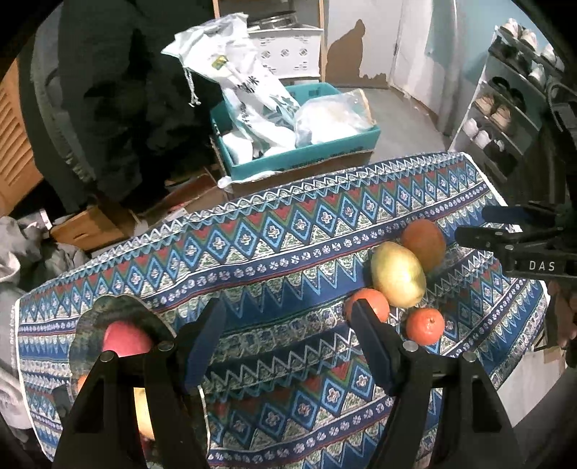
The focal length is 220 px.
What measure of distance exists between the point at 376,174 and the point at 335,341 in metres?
0.249

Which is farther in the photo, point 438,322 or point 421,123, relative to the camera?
point 421,123

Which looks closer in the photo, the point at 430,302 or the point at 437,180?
the point at 430,302

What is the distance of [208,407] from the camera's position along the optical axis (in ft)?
0.559

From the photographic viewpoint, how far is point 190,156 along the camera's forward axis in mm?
640

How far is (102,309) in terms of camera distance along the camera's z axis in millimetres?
196

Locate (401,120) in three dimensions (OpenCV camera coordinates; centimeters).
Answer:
(71.3, -76.6, 109.4)

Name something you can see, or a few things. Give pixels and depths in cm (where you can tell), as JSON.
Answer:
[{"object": "dark bowl", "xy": [119, 307], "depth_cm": 19.8}, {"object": "large reddish-orange fruit", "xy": [423, 245], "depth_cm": 22.5}, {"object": "red apple", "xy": [126, 339], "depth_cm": 16.8}, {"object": "small tangerine", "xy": [425, 325], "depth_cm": 19.2}, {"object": "yellow-green mango", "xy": [398, 274], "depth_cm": 20.4}, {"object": "small orange", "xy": [373, 301]}]

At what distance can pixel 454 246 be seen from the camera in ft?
0.921

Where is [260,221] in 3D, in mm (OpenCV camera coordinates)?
(-33, -28, 277)

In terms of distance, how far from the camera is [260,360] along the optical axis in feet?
0.654

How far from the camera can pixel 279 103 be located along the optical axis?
410 mm

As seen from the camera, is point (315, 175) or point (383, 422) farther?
point (315, 175)

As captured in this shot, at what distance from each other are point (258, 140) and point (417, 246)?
1.207ft

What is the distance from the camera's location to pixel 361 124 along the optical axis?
1.379 feet

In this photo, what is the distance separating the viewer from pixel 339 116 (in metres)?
0.427

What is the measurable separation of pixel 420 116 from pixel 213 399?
1.743m

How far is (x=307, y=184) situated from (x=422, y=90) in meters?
1.629
